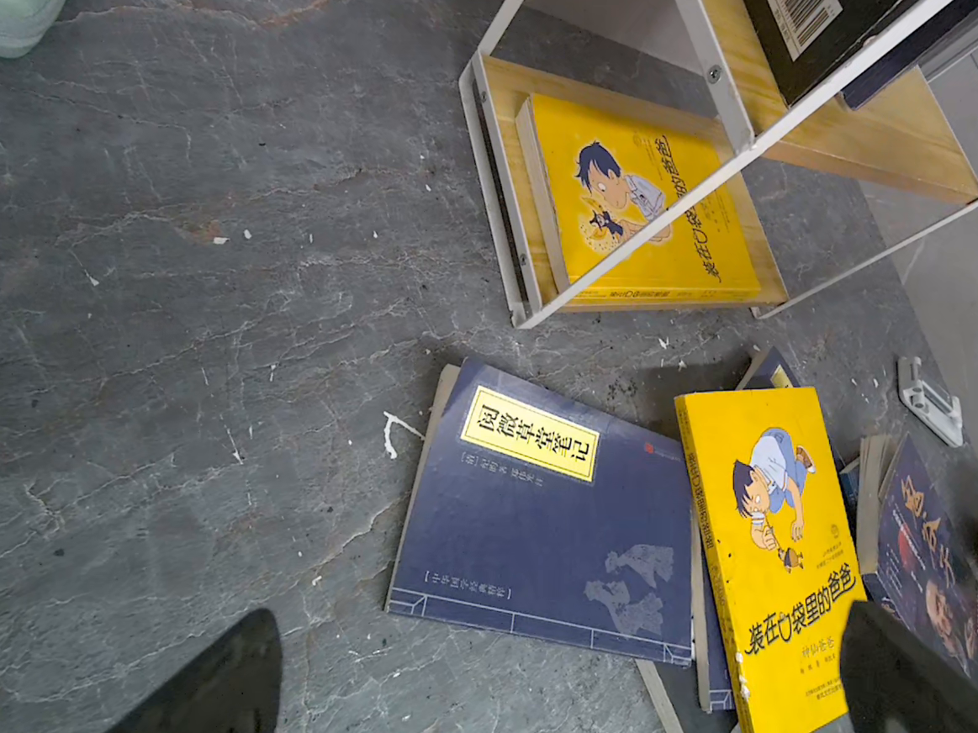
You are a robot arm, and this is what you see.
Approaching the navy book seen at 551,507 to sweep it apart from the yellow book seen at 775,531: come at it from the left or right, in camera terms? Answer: right
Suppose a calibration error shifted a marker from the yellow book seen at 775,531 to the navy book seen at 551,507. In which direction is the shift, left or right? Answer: left
